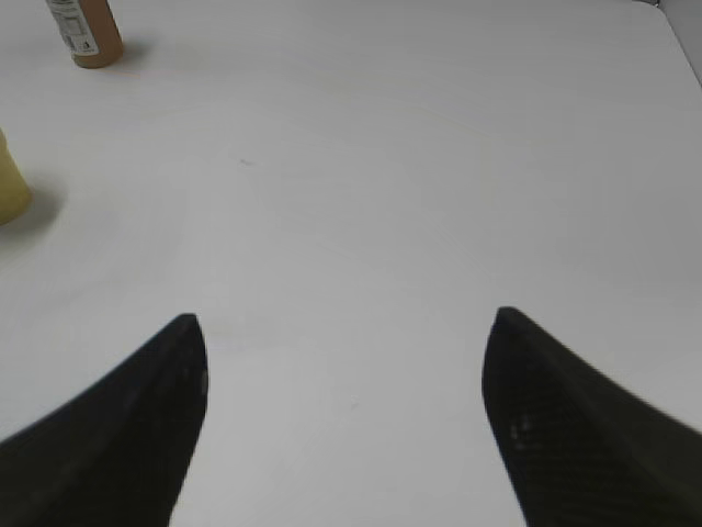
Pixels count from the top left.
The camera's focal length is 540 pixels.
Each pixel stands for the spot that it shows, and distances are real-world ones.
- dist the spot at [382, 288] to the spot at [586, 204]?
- approx 17.5 cm
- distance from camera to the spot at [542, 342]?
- Somewhere near 10.4 cm.
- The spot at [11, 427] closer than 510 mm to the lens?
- yep
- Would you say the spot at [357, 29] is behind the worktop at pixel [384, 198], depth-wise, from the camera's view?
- yep
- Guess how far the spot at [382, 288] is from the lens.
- Its depth is about 37.4 cm.
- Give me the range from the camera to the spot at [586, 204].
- The spot at [586, 204] sits about 41.6 cm away.
